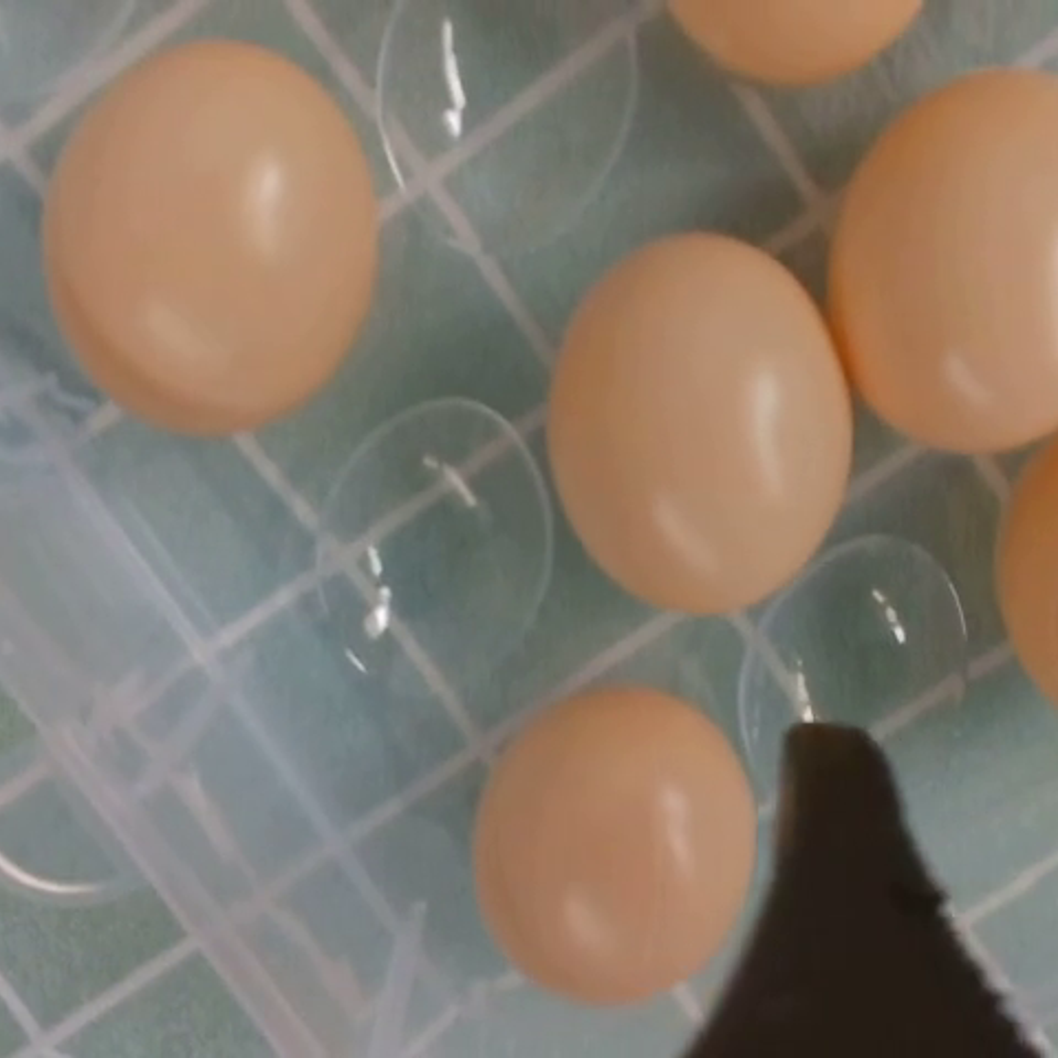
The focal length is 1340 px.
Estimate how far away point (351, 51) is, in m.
0.207
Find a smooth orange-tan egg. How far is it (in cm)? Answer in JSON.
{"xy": [613, 827], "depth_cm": 20.0}
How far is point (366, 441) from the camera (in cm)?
22.5
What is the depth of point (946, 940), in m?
0.078
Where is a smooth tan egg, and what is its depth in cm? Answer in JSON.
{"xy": [212, 208], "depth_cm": 17.3}
